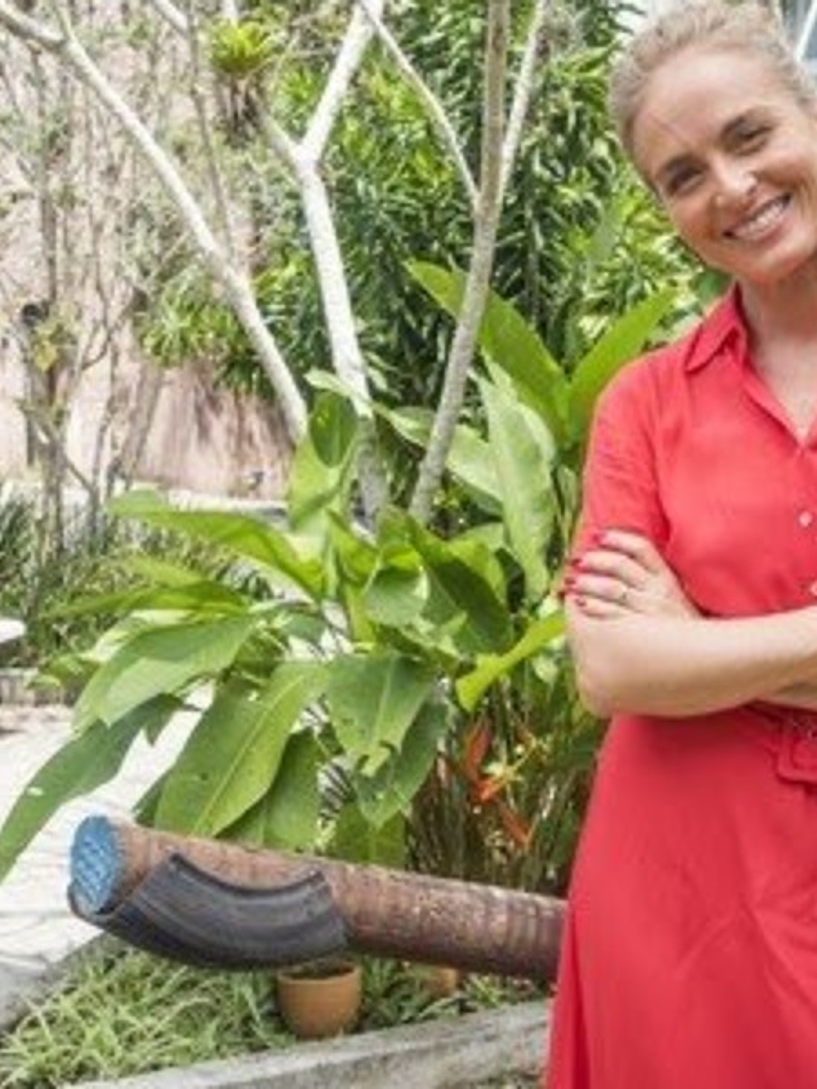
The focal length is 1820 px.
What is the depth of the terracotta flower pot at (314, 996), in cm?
430.9
